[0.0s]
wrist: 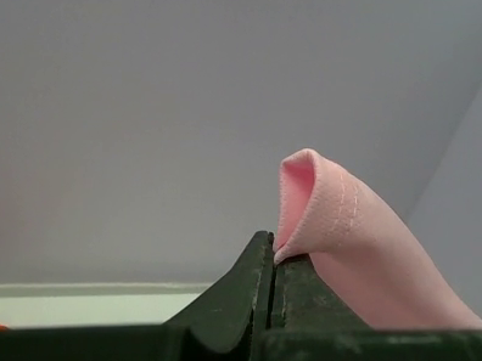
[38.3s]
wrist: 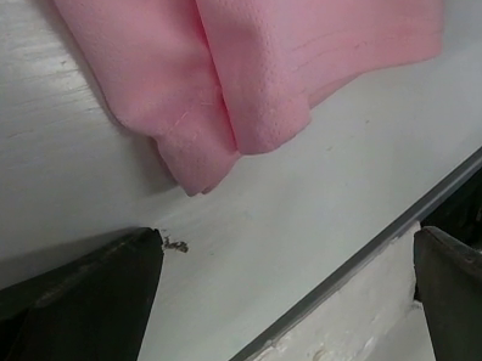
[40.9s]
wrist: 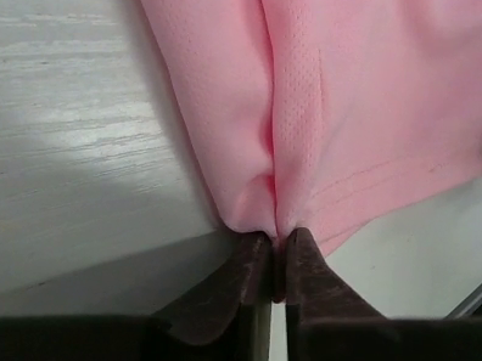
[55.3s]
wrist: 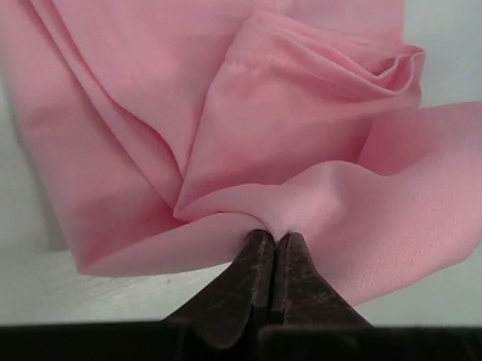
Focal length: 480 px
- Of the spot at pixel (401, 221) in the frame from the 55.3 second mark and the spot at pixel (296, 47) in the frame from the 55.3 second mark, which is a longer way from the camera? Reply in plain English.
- That's the spot at pixel (296, 47) in the frame from the 55.3 second mark.
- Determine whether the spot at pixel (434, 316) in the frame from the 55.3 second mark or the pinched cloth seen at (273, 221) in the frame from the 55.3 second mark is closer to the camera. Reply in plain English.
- That would be the pinched cloth seen at (273, 221) in the frame from the 55.3 second mark.
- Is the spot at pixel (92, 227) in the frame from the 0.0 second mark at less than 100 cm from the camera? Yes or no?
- Yes.
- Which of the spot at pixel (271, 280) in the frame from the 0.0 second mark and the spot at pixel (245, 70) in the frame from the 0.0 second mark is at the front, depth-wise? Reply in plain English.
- The spot at pixel (271, 280) in the frame from the 0.0 second mark is in front.
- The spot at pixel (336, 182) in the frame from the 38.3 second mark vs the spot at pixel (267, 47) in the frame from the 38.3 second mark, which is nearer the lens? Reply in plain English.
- The spot at pixel (267, 47) in the frame from the 38.3 second mark sits closer.
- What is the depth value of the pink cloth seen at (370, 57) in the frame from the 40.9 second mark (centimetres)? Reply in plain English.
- Approximately 15.2 cm.
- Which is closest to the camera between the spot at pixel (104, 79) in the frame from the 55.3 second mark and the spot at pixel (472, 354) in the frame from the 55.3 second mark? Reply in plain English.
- The spot at pixel (472, 354) in the frame from the 55.3 second mark is nearer the lens.
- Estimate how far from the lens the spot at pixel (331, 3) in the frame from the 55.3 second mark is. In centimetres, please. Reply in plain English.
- 26.5 cm or so.
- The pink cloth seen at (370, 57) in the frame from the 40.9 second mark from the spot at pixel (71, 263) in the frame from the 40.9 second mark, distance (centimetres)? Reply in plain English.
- Around 10.7 cm, point to point.
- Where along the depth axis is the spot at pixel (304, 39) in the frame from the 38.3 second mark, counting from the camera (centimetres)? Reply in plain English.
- Estimated at 16.6 cm.
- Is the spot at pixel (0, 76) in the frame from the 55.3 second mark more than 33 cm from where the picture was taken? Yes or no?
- No.
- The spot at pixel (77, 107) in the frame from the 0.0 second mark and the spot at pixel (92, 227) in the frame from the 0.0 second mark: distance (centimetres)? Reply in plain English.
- 22.7 cm or so.
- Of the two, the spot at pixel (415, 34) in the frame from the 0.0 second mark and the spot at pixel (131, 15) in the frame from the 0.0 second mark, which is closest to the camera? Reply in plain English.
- The spot at pixel (131, 15) in the frame from the 0.0 second mark, I think.
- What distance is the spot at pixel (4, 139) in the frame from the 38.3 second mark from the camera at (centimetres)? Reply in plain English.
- The camera is 11.5 cm from the spot at pixel (4, 139) in the frame from the 38.3 second mark.
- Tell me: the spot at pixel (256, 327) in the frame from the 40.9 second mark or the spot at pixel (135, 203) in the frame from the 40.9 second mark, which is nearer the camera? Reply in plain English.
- It's the spot at pixel (256, 327) in the frame from the 40.9 second mark.
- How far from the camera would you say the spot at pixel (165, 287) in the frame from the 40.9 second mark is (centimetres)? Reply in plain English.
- 13.0 cm, roughly.
